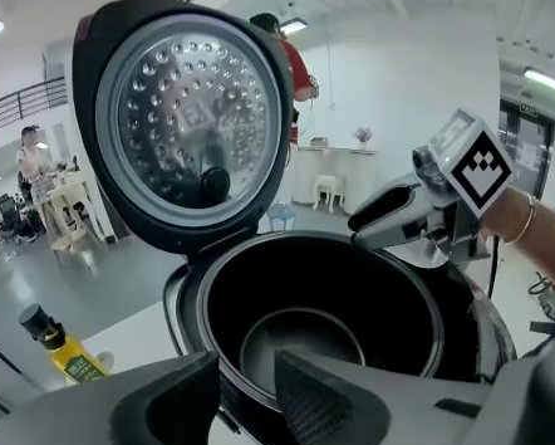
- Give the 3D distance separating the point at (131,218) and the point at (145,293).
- approx. 127.5 cm
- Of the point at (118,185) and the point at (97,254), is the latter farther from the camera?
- yes
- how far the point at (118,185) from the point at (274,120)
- approx. 22.2 cm
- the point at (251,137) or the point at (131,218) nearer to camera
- the point at (131,218)
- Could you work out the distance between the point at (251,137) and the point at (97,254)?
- approx. 219.1 cm
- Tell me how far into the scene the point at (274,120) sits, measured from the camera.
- approx. 27.1 cm
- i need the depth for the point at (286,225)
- approx. 46.1 cm
